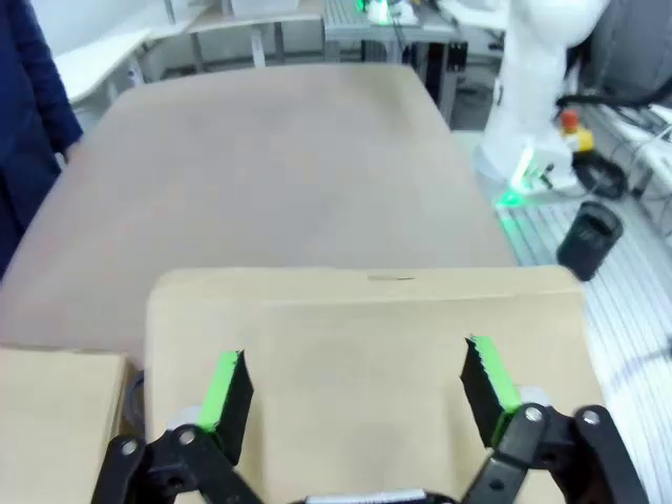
Depth estimate for the spot at (420,240), please.
A) 0.382 m
B) 0.187 m
C) 0.267 m
D) 0.546 m
A)
Next: the spot at (116,16) or the spot at (565,116), which is closer to the camera?
A) the spot at (116,16)
B) the spot at (565,116)
B)
Where along the depth axis is the spot at (647,139), counting from the camera?
A) 1.086 m
B) 0.632 m
C) 3.204 m
D) 1.865 m
B)
Range to the spot at (181,28)?
A) 2.375 m
B) 3.841 m
C) 0.907 m
D) 1.468 m
D)
What is the depth value of the spot at (575,196)?
A) 2.757 m
B) 1.328 m
C) 0.308 m
D) 0.639 m
D)
what is distance between the spot at (181,28) and the spot at (647,139)
A) 1.855 m
B) 0.887 m
A)
The spot at (449,28) and the spot at (575,196): distance?
A) 3.047 m
B) 1.930 m
C) 1.222 m
D) 0.774 m
C)
Range to the spot at (449,28)?
A) 2.184 m
B) 0.964 m
C) 3.287 m
D) 1.451 m
D)
